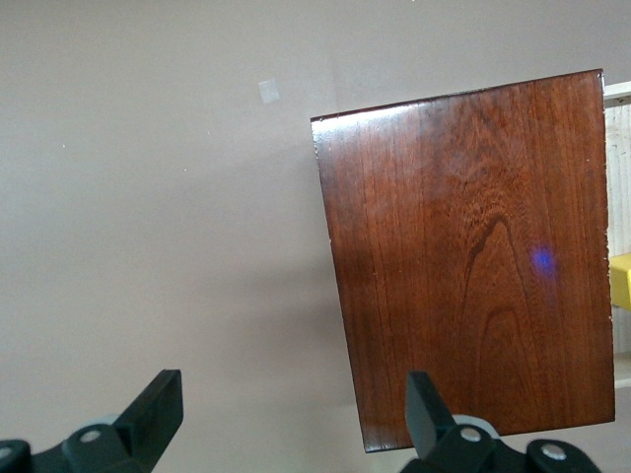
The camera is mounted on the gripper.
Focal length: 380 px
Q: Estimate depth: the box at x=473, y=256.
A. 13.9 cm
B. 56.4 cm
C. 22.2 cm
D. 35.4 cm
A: D.
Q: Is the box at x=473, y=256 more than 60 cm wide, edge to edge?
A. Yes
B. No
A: B.
